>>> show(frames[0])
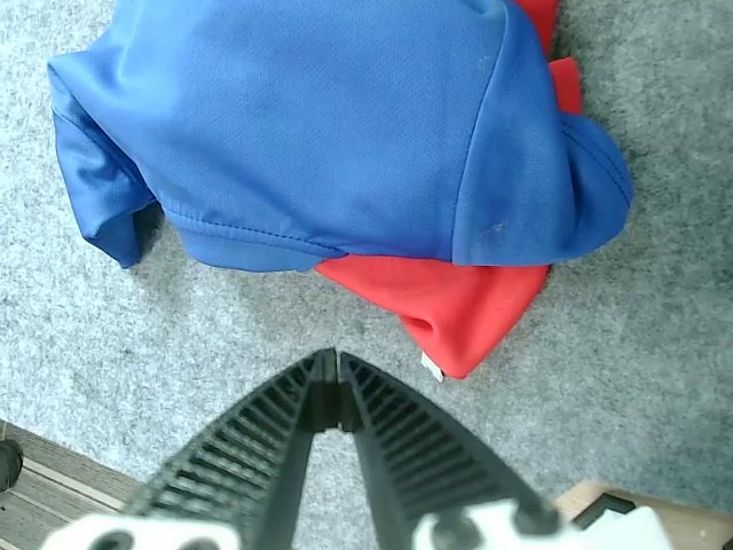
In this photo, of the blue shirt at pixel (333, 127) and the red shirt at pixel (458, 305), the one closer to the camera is the blue shirt.
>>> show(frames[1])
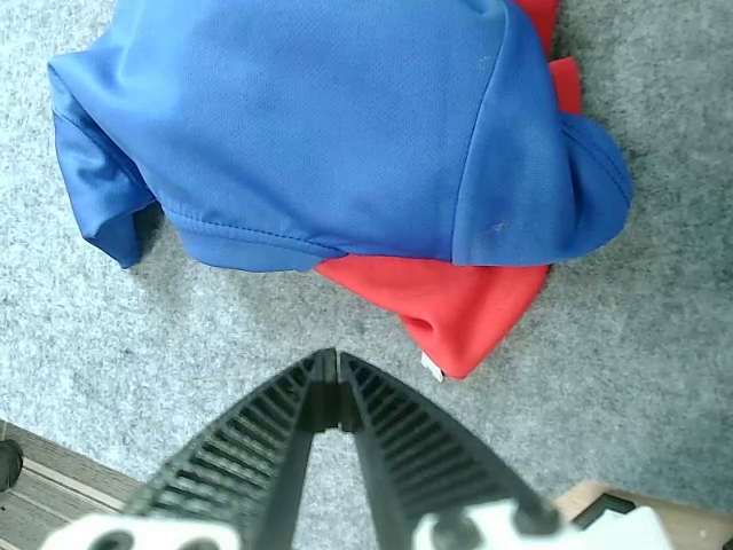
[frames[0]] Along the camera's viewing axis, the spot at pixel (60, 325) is 34.6 centimeters out.
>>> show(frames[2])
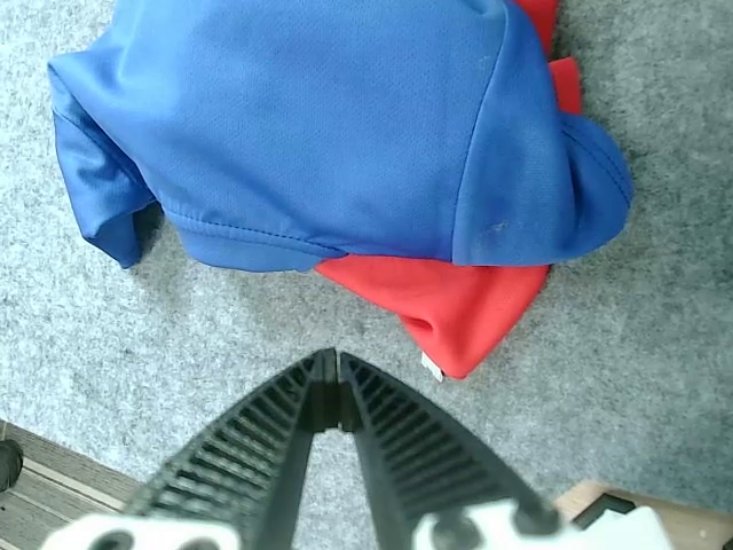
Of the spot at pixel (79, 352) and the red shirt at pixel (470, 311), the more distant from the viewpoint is the spot at pixel (79, 352).
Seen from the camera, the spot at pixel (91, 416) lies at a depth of 34.0 centimeters.
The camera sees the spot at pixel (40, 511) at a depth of 130.7 centimeters.
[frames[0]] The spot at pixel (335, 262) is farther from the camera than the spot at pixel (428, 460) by 16.5 centimeters.
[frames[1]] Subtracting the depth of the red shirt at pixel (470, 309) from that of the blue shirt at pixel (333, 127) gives -3.9 centimeters.
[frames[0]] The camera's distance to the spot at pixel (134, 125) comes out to 22.4 centimeters.
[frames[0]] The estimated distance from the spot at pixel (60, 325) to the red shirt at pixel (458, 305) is 27.1 centimeters.
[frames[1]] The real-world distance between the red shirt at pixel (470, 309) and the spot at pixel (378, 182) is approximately 7.6 centimeters.
